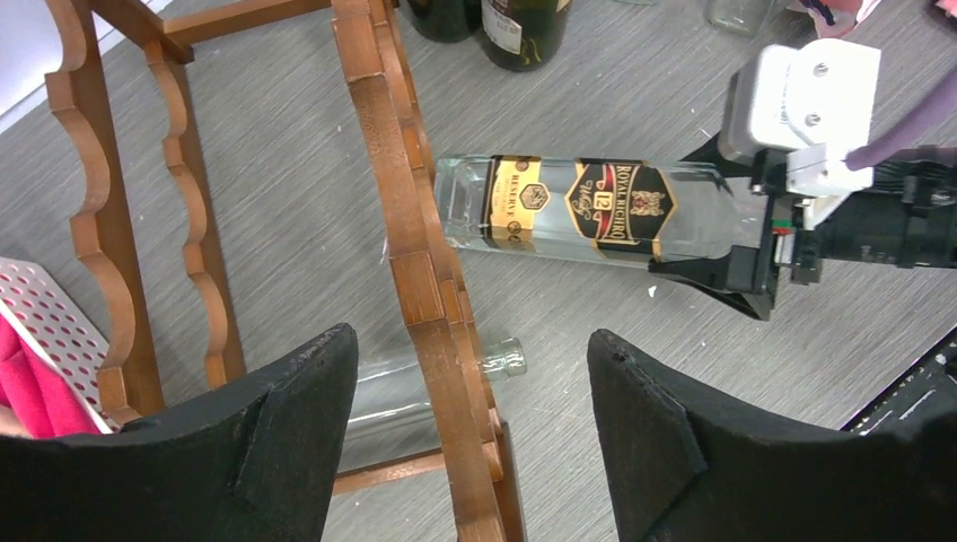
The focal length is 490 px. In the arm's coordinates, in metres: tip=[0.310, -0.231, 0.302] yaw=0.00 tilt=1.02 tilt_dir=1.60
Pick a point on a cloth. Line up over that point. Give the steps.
Cloth: pixel (37, 395)
Going straight down, the gripper lands at: (487, 342)
Gap right in the picture ≈ -0.321 m
Gap up in the picture ≈ -0.040 m
Picture right, in the arm's axes = (cos(yaw), sin(yaw)) = (cos(0.00), sin(0.00)) = (1.000, 0.000)
Picture up, in the arm's axes = (-sin(yaw), cos(yaw)) = (0.000, 1.000)
Move = gap right × picture right + gap up × picture up = -0.321 × (1.000, 0.000) + (-0.040) × (0.000, 1.000) = (-0.321, -0.040) m
New position = tip + move = (0.310, -0.231) + (-0.321, -0.040) = (-0.011, -0.271) m
Length of the move = √((-0.321)² + (-0.040)²) = 0.323 m
Lined up to begin with (within 0.02 m)? 0.323 ≥ 0.02, so no
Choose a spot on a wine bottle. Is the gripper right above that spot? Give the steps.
Wine bottle: pixel (586, 209)
Going straight down, the gripper lands at: (487, 342)
Gap right in the picture ≈ 0.067 m
Gap up in the picture ≈ 0.086 m
Picture right, in the arm's axes = (cos(yaw), sin(yaw)) = (cos(0.00), sin(0.00)) = (1.000, 0.000)
Picture up, in the arm's axes = (-sin(yaw), cos(yaw)) = (0.000, 1.000)
Move = gap right × picture right + gap up × picture up = 0.067 × (1.000, 0.000) + 0.086 × (0.000, 1.000) = (0.067, 0.086) m
New position = tip + move = (0.310, -0.231) + (0.067, 0.086) = (0.377, -0.145) m
Length of the move = √(0.067² + 0.086²) = 0.109 m
Lined up (within 0.02 m)? 0.109 ≥ 0.02, so no
